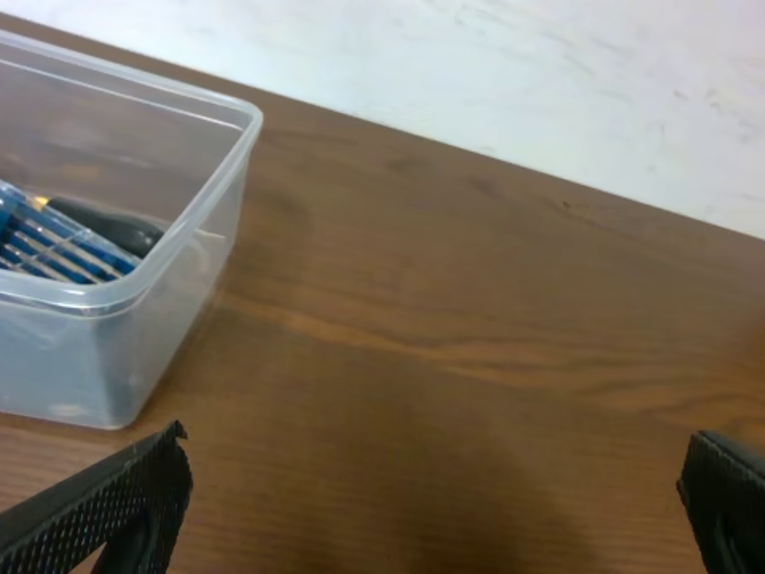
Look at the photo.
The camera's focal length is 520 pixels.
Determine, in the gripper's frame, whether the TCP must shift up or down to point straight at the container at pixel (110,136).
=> up
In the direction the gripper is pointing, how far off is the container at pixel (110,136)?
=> 253 mm
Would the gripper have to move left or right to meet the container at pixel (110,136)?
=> left
